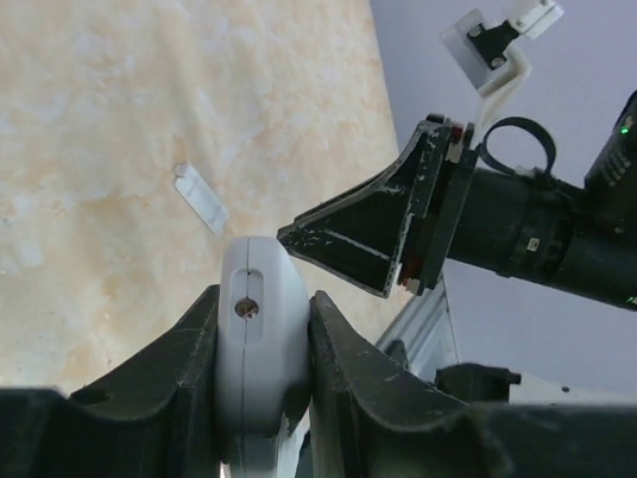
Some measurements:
Prompt: What's the z-distance of the spot at column 533, row 44 from the camera (millimeters)? Roughly is fine. Tell me briefly.
Response: Roughly 677 mm.

Prompt: Estimate how far from the lens the spot at column 597, row 227 is. Use millimeters. Roughly is fine. Tell me briefly.
Response: 279 mm.

Prompt: Is the spot at column 420, row 7 less than 2000 mm from the camera?
Response: Yes.

